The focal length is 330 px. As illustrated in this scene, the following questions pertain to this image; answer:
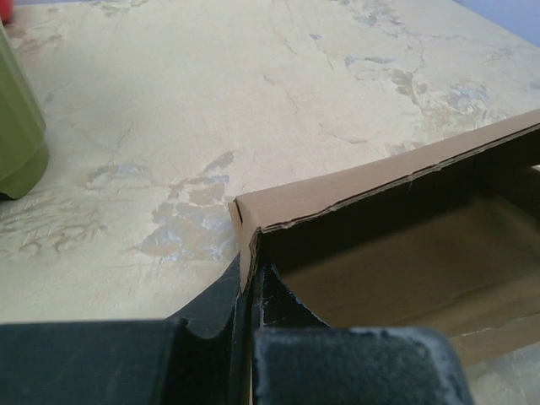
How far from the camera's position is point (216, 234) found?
0.237 metres

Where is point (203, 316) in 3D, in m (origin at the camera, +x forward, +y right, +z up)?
(0.078, -0.017, -0.027)

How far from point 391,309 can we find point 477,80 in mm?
362

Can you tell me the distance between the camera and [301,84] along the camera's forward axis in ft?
1.220

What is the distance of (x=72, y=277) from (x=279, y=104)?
0.800 ft

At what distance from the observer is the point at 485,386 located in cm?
18.9

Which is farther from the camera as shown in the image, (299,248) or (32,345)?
(299,248)

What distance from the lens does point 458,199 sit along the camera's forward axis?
0.814ft

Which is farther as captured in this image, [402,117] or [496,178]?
[402,117]

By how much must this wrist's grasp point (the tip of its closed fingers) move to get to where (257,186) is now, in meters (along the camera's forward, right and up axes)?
(0.122, -0.006, 0.040)

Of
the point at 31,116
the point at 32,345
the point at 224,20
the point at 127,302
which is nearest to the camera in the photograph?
the point at 32,345

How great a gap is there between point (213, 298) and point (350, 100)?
32.0cm

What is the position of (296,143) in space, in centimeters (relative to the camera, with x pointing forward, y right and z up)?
(30.8, 2.0, 5.8)

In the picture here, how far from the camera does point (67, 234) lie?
8.88 inches

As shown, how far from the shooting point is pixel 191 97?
1.107 feet

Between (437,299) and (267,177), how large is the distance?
0.505 ft

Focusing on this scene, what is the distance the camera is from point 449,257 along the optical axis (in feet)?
0.739

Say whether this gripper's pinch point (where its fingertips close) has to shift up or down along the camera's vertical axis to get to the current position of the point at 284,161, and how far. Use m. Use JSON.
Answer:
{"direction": "up", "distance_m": 0.063}

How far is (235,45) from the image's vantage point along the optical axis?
0.416 m

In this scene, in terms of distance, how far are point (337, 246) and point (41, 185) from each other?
22.7cm

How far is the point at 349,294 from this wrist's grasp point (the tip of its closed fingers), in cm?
8.7

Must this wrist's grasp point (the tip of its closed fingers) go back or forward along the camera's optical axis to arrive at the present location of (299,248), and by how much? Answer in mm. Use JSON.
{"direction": "forward", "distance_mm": 72}

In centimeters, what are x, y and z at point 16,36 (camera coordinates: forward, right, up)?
(38.1, -30.2, 19.7)

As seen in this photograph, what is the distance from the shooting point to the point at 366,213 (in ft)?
0.790

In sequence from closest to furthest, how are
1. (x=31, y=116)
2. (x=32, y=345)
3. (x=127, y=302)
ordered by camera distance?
(x=32, y=345), (x=127, y=302), (x=31, y=116)

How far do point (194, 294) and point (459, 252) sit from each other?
18.2 cm
